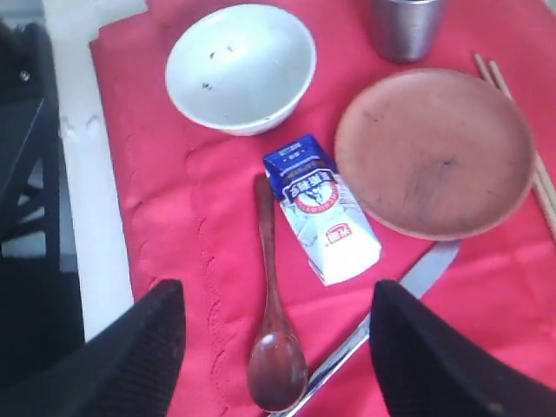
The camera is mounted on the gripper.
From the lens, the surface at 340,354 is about 30.1 centimeters away.
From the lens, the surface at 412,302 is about 10.2 centimeters away.
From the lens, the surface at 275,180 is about 32.2 centimeters away.
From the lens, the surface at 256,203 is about 35.8 centimeters away.
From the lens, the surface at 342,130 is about 35.9 centimeters away.
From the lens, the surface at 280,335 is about 30.8 centimeters away.
